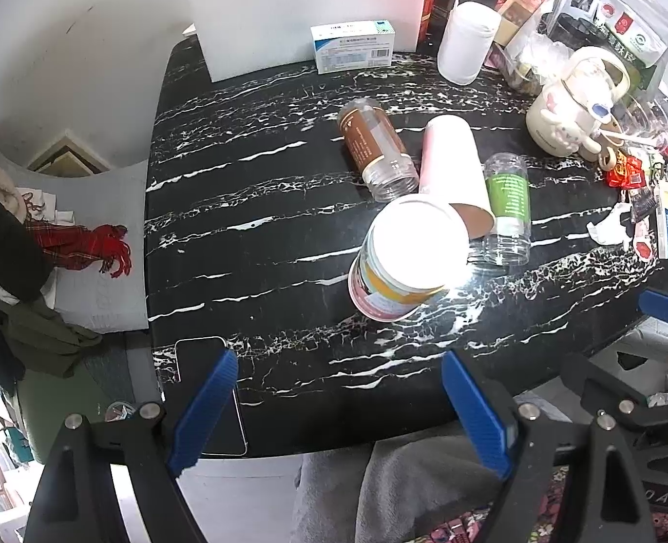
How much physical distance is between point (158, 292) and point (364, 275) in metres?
0.281

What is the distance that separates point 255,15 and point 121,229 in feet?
2.139

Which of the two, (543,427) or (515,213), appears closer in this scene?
(543,427)

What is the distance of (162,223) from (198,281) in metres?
0.104

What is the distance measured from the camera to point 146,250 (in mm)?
356

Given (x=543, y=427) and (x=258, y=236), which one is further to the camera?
(x=258, y=236)

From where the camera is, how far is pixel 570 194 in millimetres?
341

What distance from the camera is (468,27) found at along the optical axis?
27.3cm

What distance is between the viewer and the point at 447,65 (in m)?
0.364

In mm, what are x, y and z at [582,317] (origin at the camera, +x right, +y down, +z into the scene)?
(345, 66, 308)

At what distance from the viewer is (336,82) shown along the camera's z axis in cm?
39.3

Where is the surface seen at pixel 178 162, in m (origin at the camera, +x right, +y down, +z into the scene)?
(-0.231, -0.159, 0.379)

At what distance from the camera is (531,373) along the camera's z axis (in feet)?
0.987

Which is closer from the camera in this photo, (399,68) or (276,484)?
(399,68)

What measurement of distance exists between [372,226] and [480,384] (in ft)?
0.391

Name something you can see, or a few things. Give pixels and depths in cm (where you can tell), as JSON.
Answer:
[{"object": "plain pink cup", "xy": [448, 166], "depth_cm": 27.7}, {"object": "brown-label clear bottle", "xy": [374, 146]}, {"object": "black marble table", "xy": [258, 243], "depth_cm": 34.8}, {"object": "pink patterned paper cup", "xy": [399, 263], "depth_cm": 17.0}, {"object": "phone", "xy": [219, 414]}]

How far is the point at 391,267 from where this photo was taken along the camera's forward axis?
17.0 cm

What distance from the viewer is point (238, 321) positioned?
332 mm
